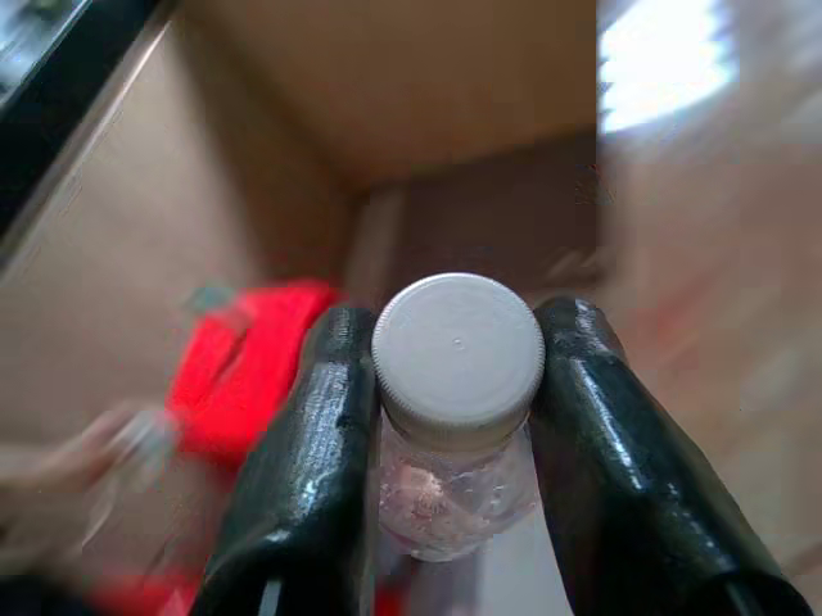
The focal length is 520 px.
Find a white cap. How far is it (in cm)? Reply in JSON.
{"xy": [457, 349], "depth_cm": 8.3}
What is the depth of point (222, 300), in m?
0.93
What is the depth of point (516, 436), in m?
0.10
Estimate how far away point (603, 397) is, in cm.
6.7
